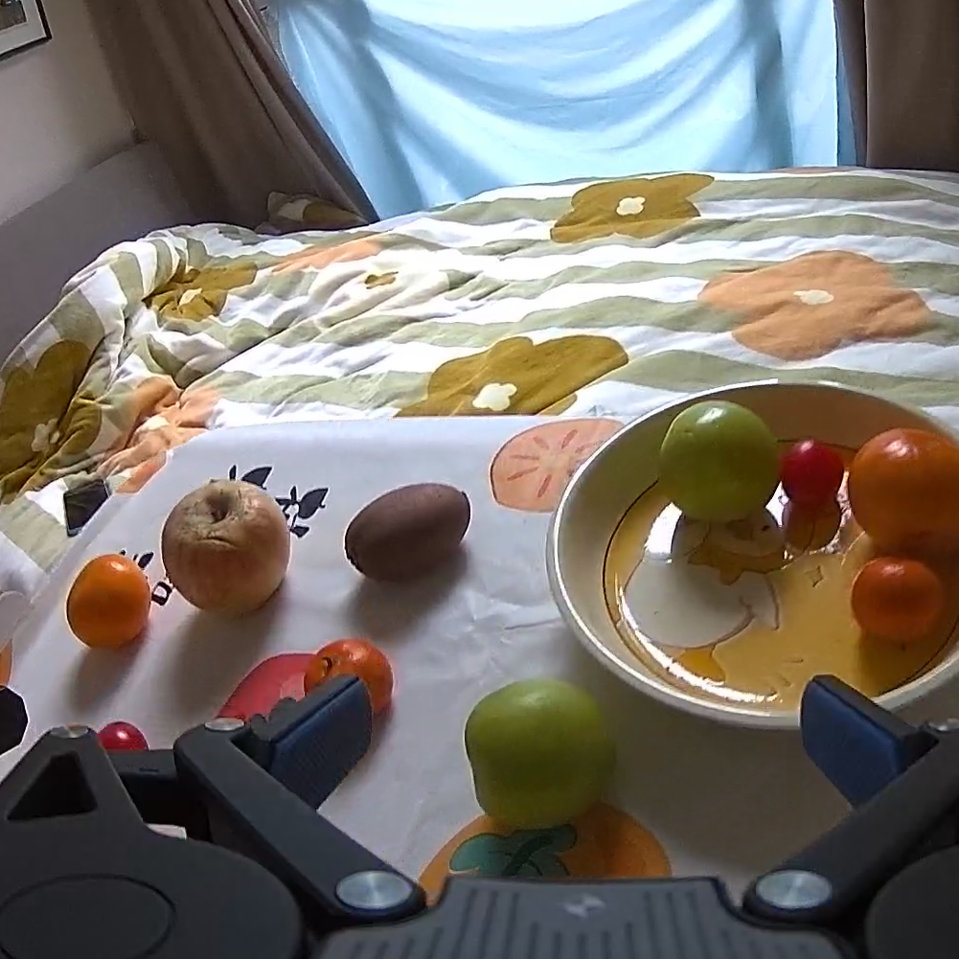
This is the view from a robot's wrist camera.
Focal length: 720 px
What's the grasp width for the green apple located at x=536, y=740? -> 48 mm
Which is farther from the spot the photo was taken from, the cream ceramic bowl or the orange located at x=915, y=490? -> The cream ceramic bowl
